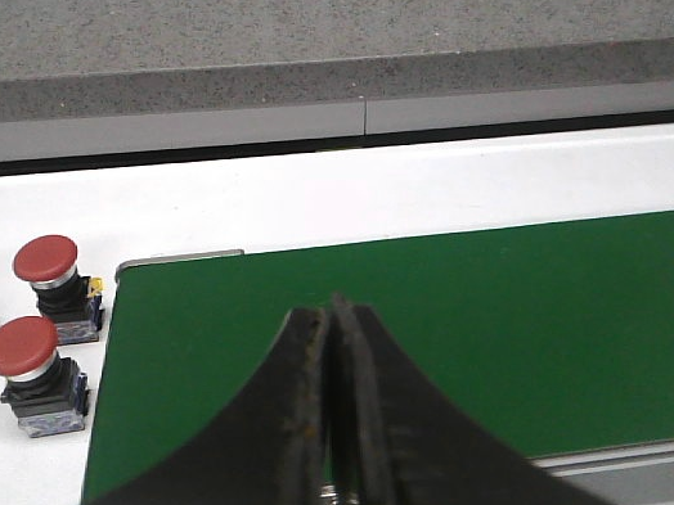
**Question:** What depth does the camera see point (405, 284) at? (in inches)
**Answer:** That's 14.9 in.

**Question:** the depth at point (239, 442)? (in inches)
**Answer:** Close to 2.8 in.

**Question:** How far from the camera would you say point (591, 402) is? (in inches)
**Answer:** 12.7 in.

